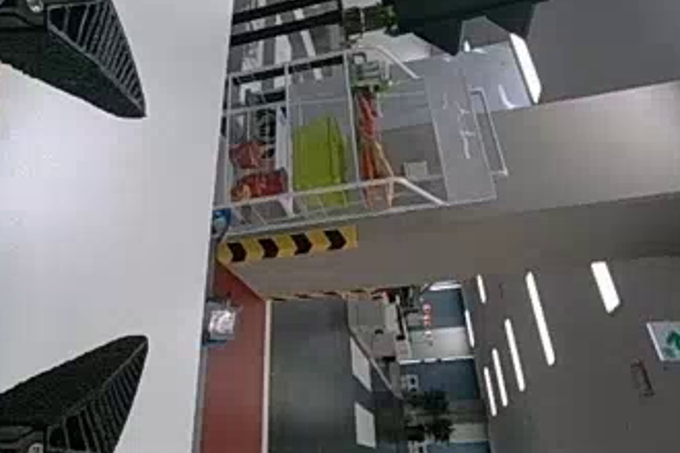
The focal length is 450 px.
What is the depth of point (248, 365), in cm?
288.0
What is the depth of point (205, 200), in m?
0.65
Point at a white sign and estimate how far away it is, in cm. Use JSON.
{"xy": [676, 342], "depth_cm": 262.5}
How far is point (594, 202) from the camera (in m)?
2.16
